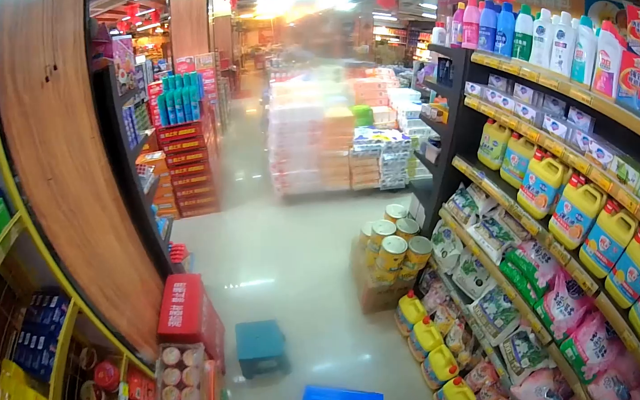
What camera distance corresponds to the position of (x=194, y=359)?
0.941m

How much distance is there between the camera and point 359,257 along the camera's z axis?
1.714m

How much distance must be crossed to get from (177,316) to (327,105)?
208.9 cm

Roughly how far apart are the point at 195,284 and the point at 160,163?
151.0cm

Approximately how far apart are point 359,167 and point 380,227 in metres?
1.139

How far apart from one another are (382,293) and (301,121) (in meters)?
1.556

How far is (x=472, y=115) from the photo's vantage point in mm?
1070

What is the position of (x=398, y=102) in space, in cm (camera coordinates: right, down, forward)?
(81.1, -101.8, 266.0)

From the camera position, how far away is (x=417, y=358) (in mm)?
1378

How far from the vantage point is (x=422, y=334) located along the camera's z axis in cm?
132.7

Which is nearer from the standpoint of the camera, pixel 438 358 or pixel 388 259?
pixel 438 358

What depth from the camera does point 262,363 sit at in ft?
4.143

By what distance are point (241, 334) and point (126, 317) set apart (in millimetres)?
687

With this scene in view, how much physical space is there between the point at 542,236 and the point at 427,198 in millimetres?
761

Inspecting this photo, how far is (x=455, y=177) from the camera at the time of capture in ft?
4.170

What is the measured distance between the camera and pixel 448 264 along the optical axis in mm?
1348

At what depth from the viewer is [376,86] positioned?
8.832 ft

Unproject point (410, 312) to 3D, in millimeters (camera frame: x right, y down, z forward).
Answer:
(529, 664, 1457)

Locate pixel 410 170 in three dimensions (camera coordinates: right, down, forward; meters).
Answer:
(0.944, -0.311, 2.748)
